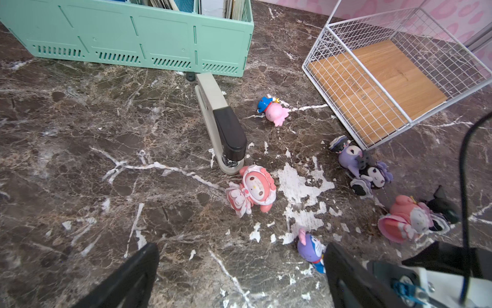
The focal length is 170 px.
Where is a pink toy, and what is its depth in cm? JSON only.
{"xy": [255, 190], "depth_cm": 20.7}
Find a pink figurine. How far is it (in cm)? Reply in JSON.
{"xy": [269, 106], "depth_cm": 28.0}
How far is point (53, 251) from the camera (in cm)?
18.1
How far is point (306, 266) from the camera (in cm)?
21.9
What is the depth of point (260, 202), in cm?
20.9
